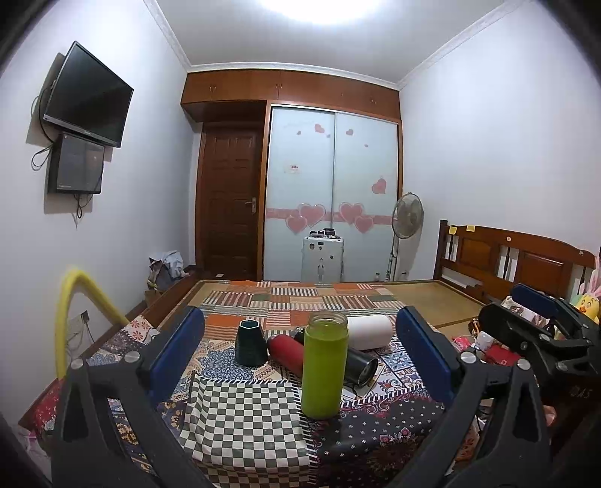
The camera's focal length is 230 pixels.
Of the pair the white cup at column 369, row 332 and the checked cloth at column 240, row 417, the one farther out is the white cup.
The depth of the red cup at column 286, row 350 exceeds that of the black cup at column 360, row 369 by 6 cm.
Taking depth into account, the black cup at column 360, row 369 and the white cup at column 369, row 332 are 13 cm apart.
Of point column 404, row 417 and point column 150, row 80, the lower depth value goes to point column 404, row 417.
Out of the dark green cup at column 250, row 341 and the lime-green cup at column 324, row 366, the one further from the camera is the dark green cup.
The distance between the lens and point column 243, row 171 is 278 cm.
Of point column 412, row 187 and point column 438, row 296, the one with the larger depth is point column 412, row 187.
